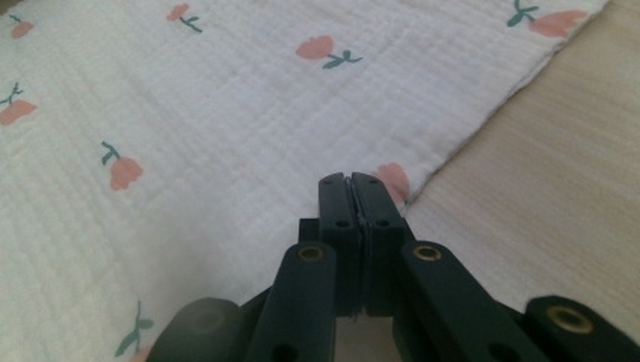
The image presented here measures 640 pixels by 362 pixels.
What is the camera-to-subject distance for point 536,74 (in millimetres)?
127

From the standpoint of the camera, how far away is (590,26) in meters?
0.133

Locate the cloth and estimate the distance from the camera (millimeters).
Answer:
(228, 136), 125 millimeters

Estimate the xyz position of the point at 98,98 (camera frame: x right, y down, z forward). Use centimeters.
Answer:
(-11.0, -4.1, 16.3)

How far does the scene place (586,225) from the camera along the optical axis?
0.101 meters

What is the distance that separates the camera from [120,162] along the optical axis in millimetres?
131

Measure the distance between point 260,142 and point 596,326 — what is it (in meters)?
0.101

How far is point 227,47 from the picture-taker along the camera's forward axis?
16.2 centimetres

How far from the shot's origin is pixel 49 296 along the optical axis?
0.331ft

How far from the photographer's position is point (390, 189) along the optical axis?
10.9cm

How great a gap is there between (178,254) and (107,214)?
0.037 metres

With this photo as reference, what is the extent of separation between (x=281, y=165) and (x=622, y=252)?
0.348ft

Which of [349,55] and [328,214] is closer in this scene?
[328,214]

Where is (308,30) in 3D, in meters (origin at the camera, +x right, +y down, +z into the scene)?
(-0.005, -0.072, 0.156)

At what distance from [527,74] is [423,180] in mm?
63

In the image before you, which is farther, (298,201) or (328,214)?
(298,201)

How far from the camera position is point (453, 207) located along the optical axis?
0.361ft

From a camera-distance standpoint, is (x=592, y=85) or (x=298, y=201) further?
(x=592, y=85)
